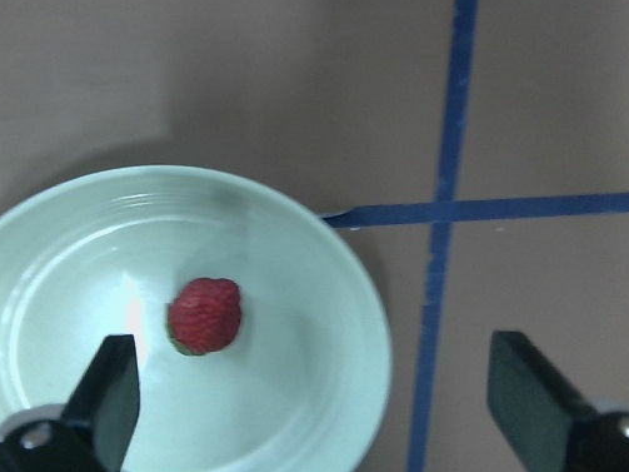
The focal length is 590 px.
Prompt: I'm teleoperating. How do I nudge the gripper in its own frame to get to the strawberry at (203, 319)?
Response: left: 40 mm, down: 25 mm and forward: 73 mm

